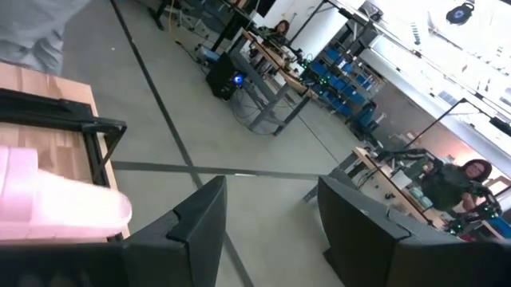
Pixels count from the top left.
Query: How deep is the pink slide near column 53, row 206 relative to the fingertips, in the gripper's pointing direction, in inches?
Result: About 5.7 in.
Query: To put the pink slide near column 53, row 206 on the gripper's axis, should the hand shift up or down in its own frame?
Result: Move the gripper down.
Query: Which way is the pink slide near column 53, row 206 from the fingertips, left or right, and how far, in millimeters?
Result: Just about 229 mm to the left.
